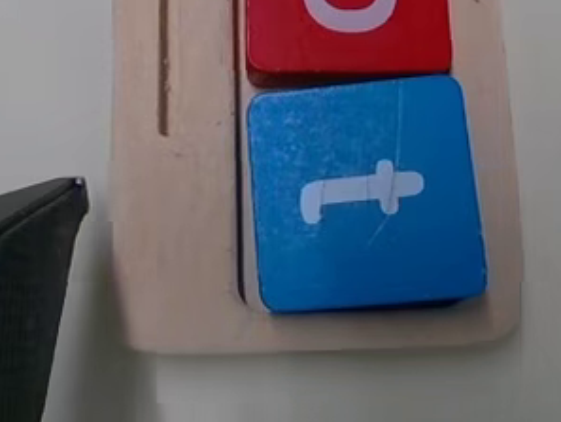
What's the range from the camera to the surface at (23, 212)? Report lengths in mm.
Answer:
roughly 83 millimeters
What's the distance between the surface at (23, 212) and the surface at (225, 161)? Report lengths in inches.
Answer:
roughly 1.7 inches
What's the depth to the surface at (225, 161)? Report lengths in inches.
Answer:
roughly 4.7 inches
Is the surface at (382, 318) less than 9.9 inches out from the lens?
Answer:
yes
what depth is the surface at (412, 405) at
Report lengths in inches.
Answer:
roughly 4.6 inches
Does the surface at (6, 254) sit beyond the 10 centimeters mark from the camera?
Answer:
no
